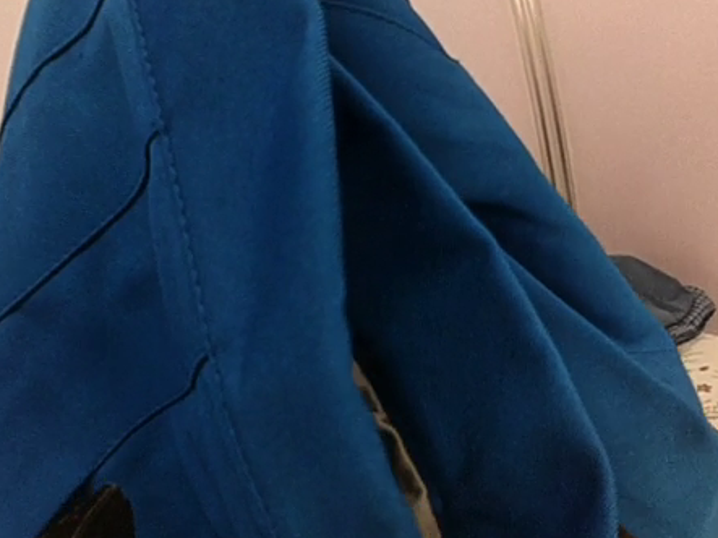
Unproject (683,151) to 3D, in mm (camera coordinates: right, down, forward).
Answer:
(391, -136, 576)

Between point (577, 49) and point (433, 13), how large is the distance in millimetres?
205

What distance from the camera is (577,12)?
2.128 ft

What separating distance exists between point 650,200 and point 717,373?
265 millimetres

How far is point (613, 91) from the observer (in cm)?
64.6

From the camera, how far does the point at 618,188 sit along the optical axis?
0.694m

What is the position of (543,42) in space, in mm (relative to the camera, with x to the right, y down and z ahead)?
(270, -323, 724)

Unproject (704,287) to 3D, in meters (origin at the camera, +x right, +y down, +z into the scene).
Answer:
(0.430, 0.028, 0.598)

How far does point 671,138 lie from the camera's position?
1.924ft

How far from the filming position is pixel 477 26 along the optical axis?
0.699m

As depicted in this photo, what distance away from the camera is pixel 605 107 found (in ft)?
2.194

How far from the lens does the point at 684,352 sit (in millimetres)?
527

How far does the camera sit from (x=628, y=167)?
66.6 cm

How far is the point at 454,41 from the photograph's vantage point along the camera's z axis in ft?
2.252
